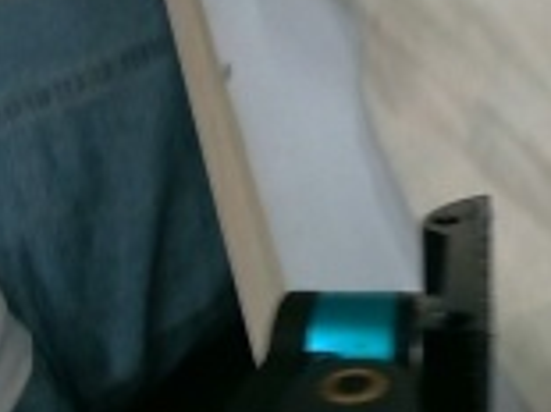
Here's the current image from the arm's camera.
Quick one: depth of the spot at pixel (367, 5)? 201 millimetres.
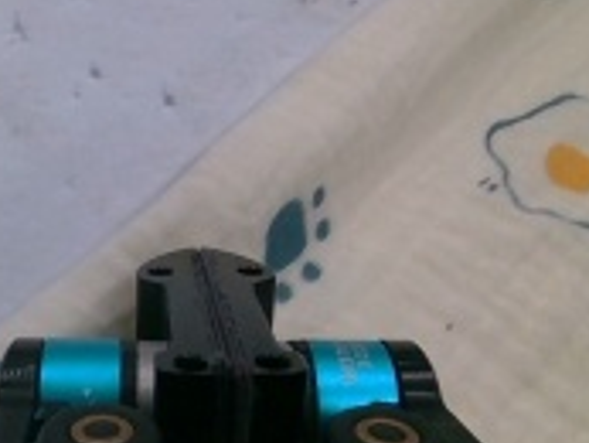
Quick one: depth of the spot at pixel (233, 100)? 140 millimetres.
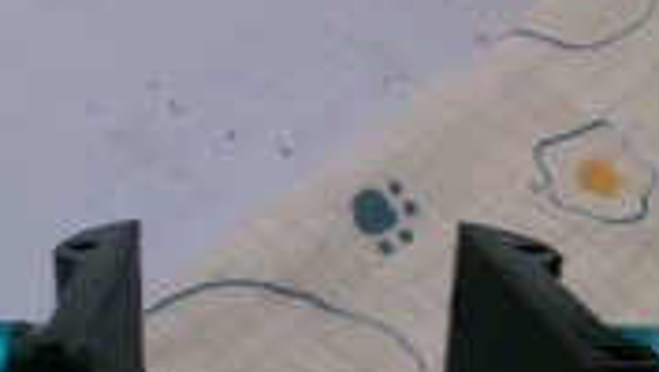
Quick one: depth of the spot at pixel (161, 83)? 209 millimetres.
